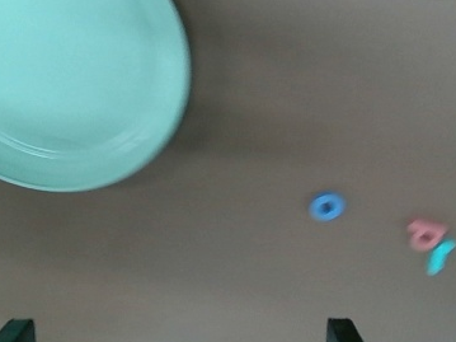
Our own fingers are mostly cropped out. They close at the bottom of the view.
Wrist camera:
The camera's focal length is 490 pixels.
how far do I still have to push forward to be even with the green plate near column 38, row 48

19.4 centimeters

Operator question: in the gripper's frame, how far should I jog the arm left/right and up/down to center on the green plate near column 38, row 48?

11.4 centimeters left, then 11.2 centimeters up

